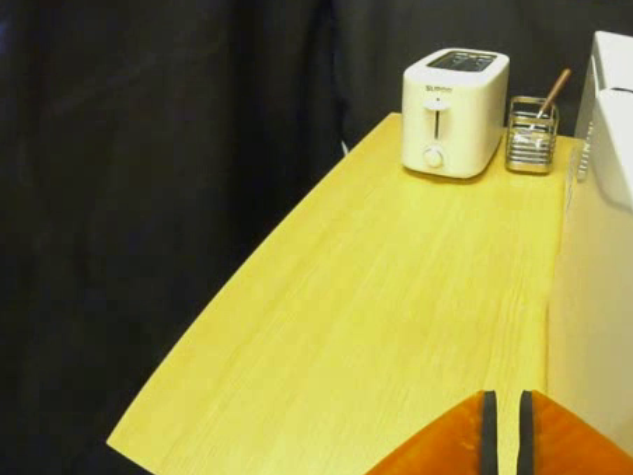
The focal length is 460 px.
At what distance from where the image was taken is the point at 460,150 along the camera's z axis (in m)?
0.580

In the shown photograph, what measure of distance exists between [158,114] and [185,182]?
113 mm

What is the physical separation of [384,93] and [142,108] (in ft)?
1.722

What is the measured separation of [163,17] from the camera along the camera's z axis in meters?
0.489

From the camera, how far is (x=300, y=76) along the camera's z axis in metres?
0.830

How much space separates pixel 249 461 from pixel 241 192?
494 mm

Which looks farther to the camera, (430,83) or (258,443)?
(430,83)

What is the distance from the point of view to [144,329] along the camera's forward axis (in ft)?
1.899

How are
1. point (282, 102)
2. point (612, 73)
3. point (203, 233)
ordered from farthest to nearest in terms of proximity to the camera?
point (282, 102) → point (203, 233) → point (612, 73)

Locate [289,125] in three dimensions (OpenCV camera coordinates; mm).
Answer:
(-64, -240, 857)

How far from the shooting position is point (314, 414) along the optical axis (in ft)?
1.142

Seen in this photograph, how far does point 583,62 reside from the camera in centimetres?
61.7

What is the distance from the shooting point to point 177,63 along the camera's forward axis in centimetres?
53.6

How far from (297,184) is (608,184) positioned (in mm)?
777

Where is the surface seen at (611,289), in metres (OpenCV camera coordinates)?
(0.126, 0.029, 0.163)

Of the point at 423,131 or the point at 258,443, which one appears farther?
the point at 423,131

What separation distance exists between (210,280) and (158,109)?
29.1 centimetres

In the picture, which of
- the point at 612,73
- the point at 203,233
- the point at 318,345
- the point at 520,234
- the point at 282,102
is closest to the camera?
the point at 612,73

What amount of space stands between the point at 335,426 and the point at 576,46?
0.743 metres

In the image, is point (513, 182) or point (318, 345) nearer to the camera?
point (318, 345)

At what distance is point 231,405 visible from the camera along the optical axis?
0.364 metres

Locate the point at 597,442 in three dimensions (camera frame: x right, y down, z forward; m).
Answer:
(0.067, 0.065, 0.090)

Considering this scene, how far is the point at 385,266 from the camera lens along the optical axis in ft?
1.588
